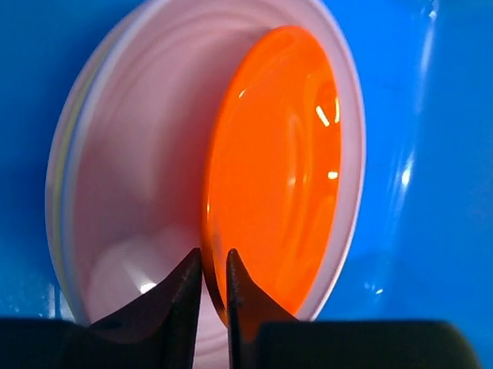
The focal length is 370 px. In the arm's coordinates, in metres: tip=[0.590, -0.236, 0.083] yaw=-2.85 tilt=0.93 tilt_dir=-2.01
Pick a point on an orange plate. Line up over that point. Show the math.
Orange plate: at (270, 189)
Spot straight below the gripper: (168, 234)
Error right in the image ~ 0.057 m
Error up in the image ~ 0.016 m
Image right, in the arm's axes = (cos(yaw), sin(yaw)) = (cos(-2.85), sin(-2.85)) = (-0.958, -0.287)
Image up, in the arm's axes = (-sin(yaw), cos(yaw)) = (0.287, -0.958)
Move = error right * image right + error up * image up = 0.057 * (-0.958, -0.287) + 0.016 * (0.287, -0.958) = (-0.050, -0.032) m
Target = tip + move = (0.590, -0.236) + (-0.050, -0.032) = (0.540, -0.268) m
Distance to move = sqrt((-0.050)**2 + (-0.032)**2) = 0.059 m
Lined up already (within 0.02 m)? 0.059 >= 0.02, so no
